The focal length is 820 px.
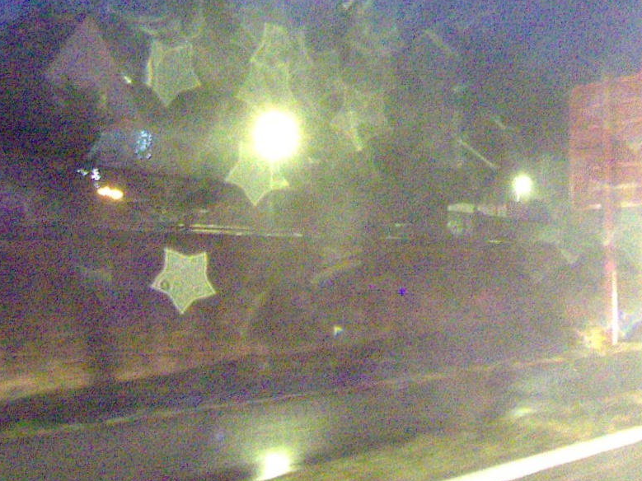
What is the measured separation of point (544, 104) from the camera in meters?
82.4

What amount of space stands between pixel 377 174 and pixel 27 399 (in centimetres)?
4349

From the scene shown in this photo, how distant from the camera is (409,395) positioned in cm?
918

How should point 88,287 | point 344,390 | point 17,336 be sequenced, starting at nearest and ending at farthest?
point 344,390 < point 17,336 < point 88,287

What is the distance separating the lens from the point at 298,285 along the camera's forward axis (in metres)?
18.0

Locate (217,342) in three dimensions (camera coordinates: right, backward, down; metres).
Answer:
(-1.92, -14.95, 1.82)

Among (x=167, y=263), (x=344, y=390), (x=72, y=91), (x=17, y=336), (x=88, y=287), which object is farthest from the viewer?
(x=72, y=91)

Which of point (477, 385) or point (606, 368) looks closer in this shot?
point (477, 385)

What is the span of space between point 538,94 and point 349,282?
6689 cm

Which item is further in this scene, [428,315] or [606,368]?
[428,315]

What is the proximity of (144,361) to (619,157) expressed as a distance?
1036cm

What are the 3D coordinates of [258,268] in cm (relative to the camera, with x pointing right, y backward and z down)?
(-129, -1653, 56)

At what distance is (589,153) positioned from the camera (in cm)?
1767

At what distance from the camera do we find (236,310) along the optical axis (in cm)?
1562

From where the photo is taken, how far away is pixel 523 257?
3465cm

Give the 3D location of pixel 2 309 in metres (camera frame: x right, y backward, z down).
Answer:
(-4.25, -10.54, 0.88)

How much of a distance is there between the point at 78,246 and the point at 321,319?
7825 millimetres

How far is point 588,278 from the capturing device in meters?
44.4

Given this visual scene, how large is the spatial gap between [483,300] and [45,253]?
20.4 m

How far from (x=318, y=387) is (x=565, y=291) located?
32.0m

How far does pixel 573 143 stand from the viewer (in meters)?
17.8

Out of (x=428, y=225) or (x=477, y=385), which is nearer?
(x=477, y=385)

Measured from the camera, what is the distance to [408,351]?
17332 millimetres
